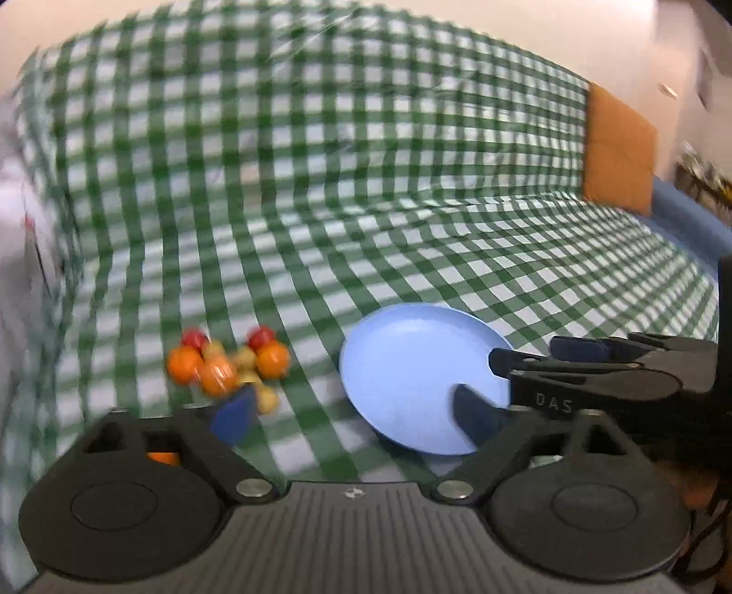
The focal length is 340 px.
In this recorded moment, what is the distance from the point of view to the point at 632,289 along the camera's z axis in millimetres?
570

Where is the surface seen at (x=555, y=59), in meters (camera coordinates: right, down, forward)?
(0.599, -0.750, 0.760)

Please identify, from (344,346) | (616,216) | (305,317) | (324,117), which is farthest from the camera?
(616,216)

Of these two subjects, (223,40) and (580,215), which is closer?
(223,40)

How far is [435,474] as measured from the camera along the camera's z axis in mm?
267

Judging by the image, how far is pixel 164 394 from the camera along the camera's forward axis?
11.65 inches

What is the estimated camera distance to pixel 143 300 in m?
0.390

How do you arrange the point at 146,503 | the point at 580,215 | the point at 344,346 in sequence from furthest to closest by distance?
the point at 580,215
the point at 344,346
the point at 146,503

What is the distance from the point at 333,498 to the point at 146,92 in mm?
610

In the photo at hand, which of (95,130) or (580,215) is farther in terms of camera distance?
(580,215)

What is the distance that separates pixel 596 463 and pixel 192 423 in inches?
4.08

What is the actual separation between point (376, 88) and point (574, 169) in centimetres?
74.7

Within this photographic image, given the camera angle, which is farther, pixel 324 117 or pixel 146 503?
pixel 324 117

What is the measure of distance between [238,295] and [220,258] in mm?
98

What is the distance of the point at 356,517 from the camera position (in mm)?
52

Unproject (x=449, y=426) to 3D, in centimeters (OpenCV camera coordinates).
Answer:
(8.2, 12.5, 30.8)

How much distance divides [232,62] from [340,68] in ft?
0.651

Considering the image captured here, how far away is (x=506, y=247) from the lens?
24.11 inches

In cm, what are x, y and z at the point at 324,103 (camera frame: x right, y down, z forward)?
(-7.4, -35.2, 54.9)

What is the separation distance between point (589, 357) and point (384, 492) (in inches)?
8.05

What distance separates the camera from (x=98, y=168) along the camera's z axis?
0.397 m

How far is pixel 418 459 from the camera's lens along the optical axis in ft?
0.910

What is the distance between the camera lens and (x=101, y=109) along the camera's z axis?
0.361m
